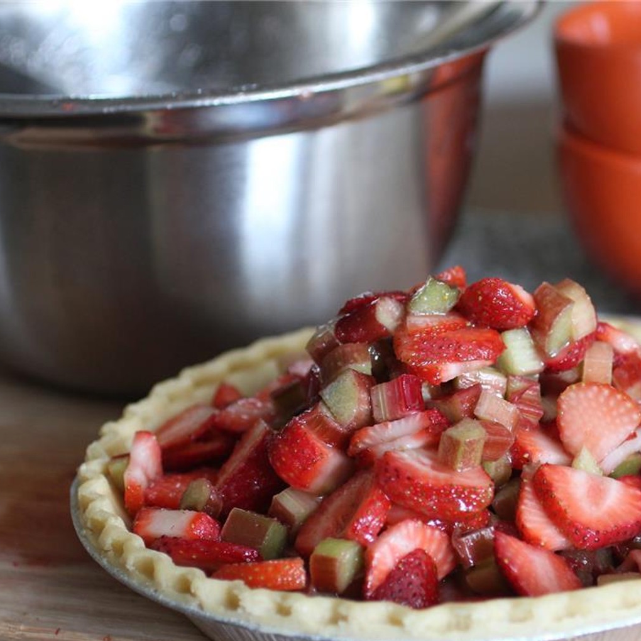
As seen in the photo, which lies farther from the camera: the surface at column 195, row 297 or the fruit filling? Answer: surface at column 195, row 297
As seen in the photo, which lies farther from the camera: the surface at column 366, row 151 or the green rhubarb piece at column 255, row 532? Answer: surface at column 366, row 151
As seen in the photo, which lies farther from the camera: the surface at column 323, row 156 or the pie crust at column 489, row 616? Answer: surface at column 323, row 156
Does the strawberry slice with white center at column 433, row 484 sit beyond the 30 cm mark from the camera? (yes/no) Answer: yes
Depth estimate for the surface at column 624, row 516, please. [cm] Just the number. Answer: 54.2
How far are the surface at column 195, row 297 and the pie crust at column 489, row 616 from each other? [cm] Just the number. Answer: 23.7
Compute the norm of the vector from the fruit filling at column 457, row 458 to the surface at column 366, row 151. [cm] Just the number. Answer: 19.5
